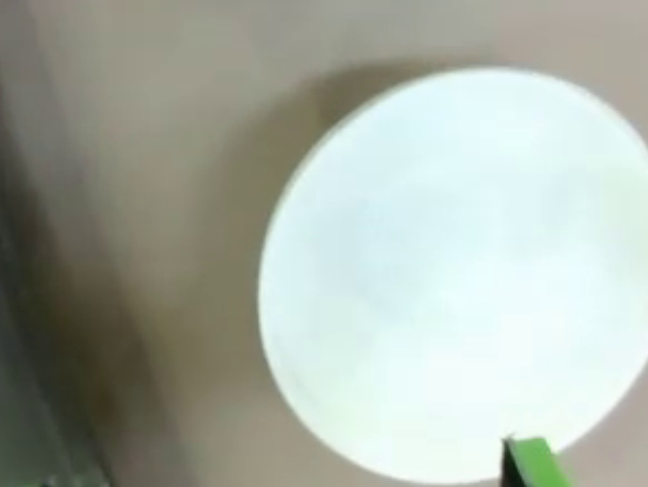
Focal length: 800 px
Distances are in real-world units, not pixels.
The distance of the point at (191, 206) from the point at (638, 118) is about 5.8 in.
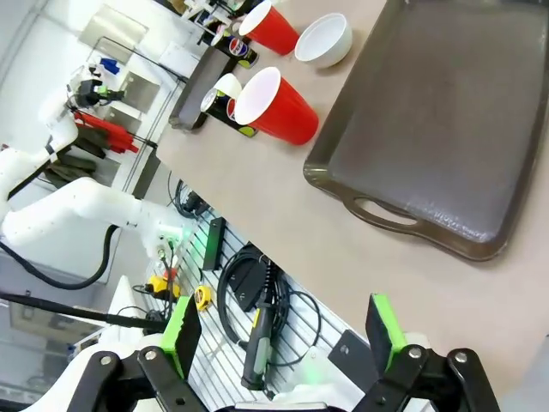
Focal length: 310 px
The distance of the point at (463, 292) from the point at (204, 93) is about 35.1 in.
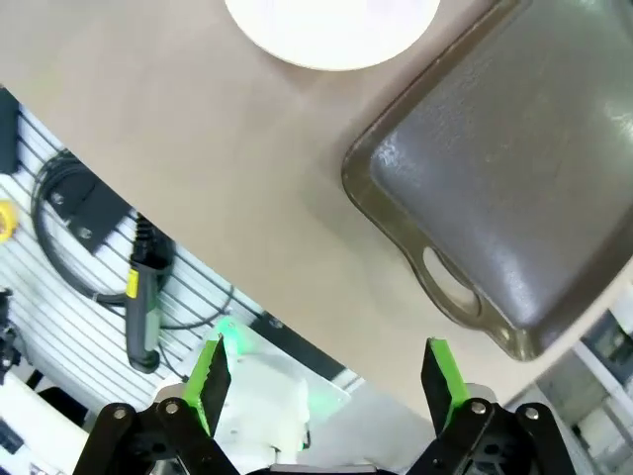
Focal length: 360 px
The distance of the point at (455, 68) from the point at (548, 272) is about 8.3 in.
